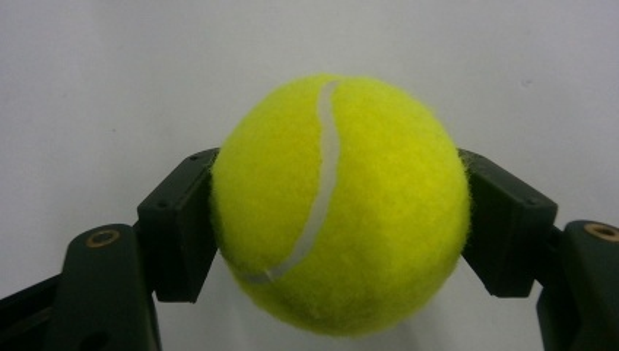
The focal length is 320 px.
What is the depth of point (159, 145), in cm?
14.0
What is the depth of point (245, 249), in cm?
7.1
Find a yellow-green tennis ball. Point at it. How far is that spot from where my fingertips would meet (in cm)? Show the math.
Where the fingertips would meet: pixel (334, 193), depth ≈ 11.2 cm
Yellow-green tennis ball: pixel (340, 199), depth ≈ 6.4 cm
Ahead = object depth − fingertip depth = 6.4 − 11.2 = -4.8 cm
Right of the fingertips ≈ -0.2 cm
Down from the fingertips ≈ -0.2 cm
Straight-line distance = √(ahead² + right² + down²) = √((-4.8)² + (-0.2)² + (-0.2)²) = 4.8 cm
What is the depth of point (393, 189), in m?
0.06
